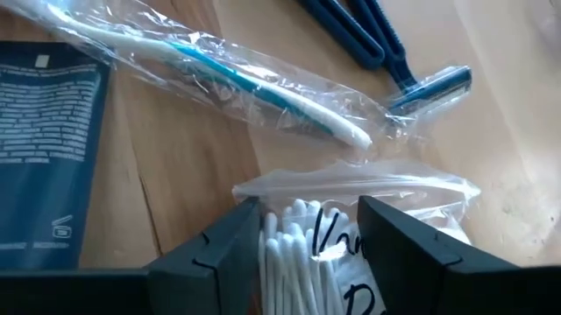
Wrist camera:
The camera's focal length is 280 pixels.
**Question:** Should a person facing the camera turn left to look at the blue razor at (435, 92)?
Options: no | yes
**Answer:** yes

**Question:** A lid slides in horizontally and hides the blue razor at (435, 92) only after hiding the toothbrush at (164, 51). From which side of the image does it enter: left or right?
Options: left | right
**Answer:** left

